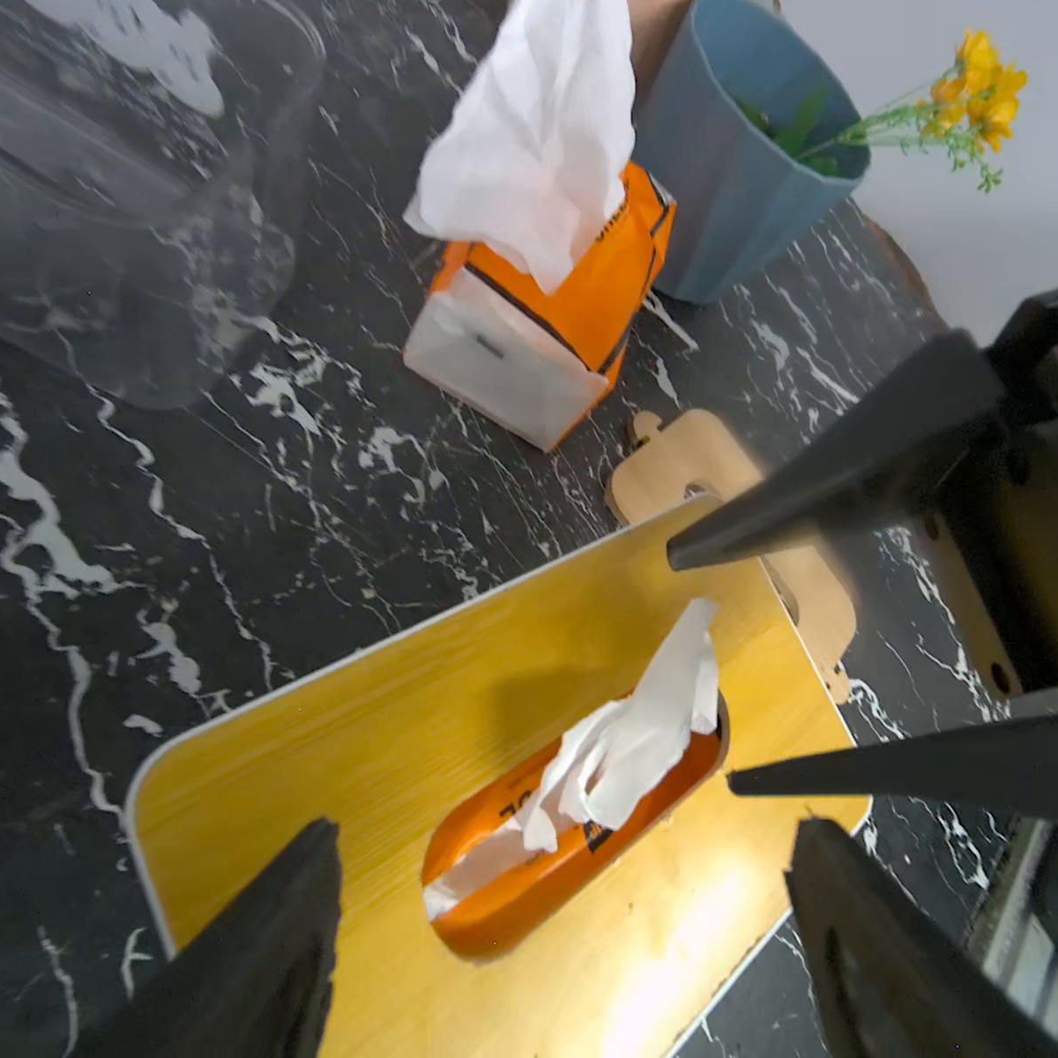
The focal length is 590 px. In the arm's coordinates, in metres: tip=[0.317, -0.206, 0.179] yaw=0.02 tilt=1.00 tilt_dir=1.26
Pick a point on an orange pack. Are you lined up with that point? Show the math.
Orange pack: at (521, 350)
Where the gripper would land if lowered straight down: (450, 842)
Offset right in the image: about 0.025 m
Offset up in the image: about 0.189 m
Image right, in the arm's axes = (cos(yaw), sin(yaw)) = (cos(0.02), sin(0.02)) = (1.000, 0.020)
Image up, in the arm's axes = (-sin(yaw), cos(yaw)) = (-0.020, 1.000)
Move = offset right * image right + offset up * image up = 0.025 * (1.000, 0.020) + 0.189 * (-0.020, 1.000) = (0.021, 0.190) m
Target = tip + move = (0.317, -0.206) + (0.021, 0.190) = (0.338, -0.016) m
Length of the move = sqrt(0.021^2 + 0.190^2) = 0.191 m
Lined up (within 0.02 m)? 0.191 >= 0.02, so no
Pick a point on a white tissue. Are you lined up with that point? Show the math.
White tissue: at (521, 189)
Where the gripper would land if lowered straight down: (450, 842)
Offset right in the image: about 0.011 m
Offset up in the image: about 0.247 m
Image right, in the arm's axes = (cos(yaw), sin(yaw)) = (cos(0.02), sin(0.02)) = (1.000, 0.020)
Image up, in the arm's axes = (-sin(yaw), cos(yaw)) = (-0.020, 1.000)
Move = offset right * image right + offset up * image up = 0.011 * (1.000, 0.020) + 0.247 * (-0.020, 1.000) = (0.006, 0.247) m
Target = tip + move = (0.317, -0.206) + (0.006, 0.247) = (0.323, 0.041) m
Length of the move = sqrt(0.006^2 + 0.247^2) = 0.247 m
Lined up (within 0.02 m)? 0.247 >= 0.02, so no
